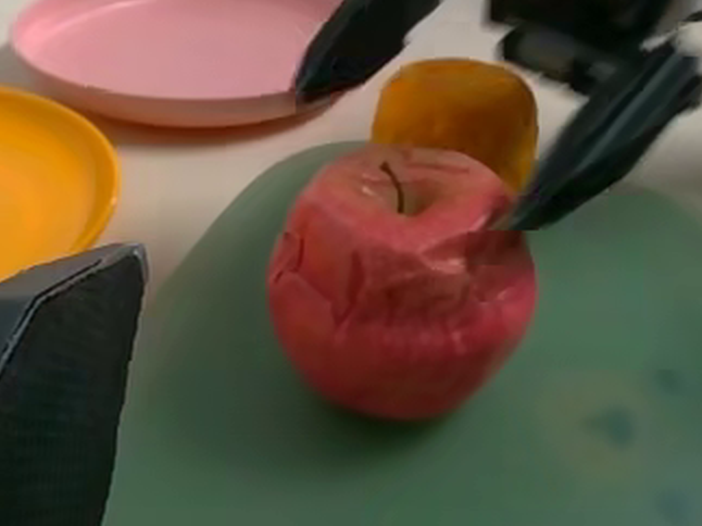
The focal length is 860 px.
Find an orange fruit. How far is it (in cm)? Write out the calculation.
Pixel: (455, 116)
Edges: (385, 84), (535, 139)
Apparent size = sqrt((535 - 385)^2 + (139 - 84)^2) = 160 px
True size: about 6.0 cm
Depth = focal length * true size / apparent size = 860 * 6.0 / 160 = 32.2 cm
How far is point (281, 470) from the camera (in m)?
0.231
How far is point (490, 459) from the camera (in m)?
0.238
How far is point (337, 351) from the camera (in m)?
0.224
